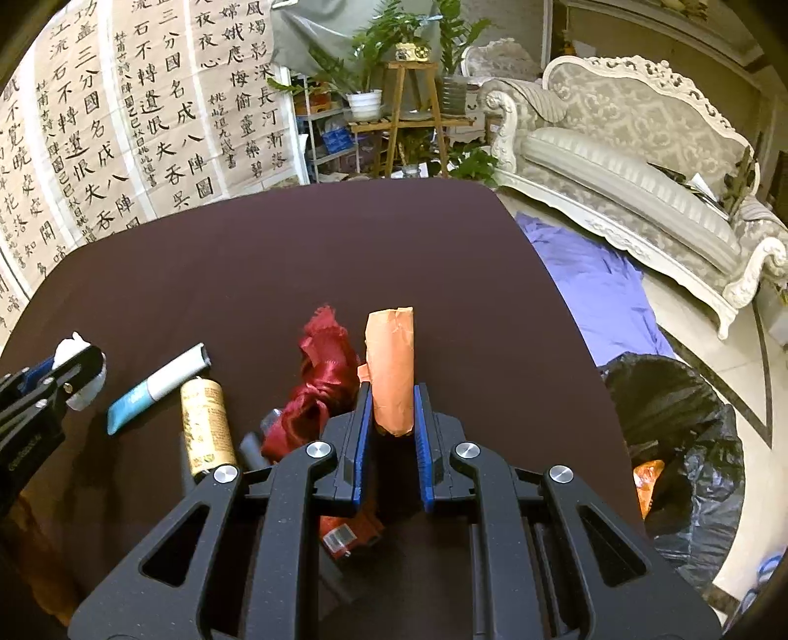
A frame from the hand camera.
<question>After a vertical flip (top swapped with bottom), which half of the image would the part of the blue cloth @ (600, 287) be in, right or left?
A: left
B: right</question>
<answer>B</answer>
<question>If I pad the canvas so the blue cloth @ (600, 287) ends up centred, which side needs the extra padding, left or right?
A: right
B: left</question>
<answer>A</answer>
